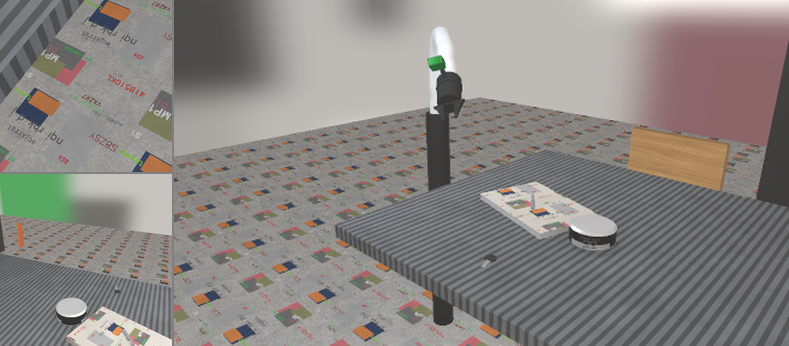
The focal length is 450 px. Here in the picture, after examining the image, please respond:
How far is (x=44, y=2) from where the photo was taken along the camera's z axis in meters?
0.33

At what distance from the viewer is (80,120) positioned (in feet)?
4.24

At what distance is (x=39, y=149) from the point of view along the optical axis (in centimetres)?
126.3

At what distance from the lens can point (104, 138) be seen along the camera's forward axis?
4.113 feet

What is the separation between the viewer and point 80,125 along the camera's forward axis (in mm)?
1284

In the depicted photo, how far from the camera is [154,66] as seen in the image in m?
1.34

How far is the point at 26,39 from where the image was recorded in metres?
0.32
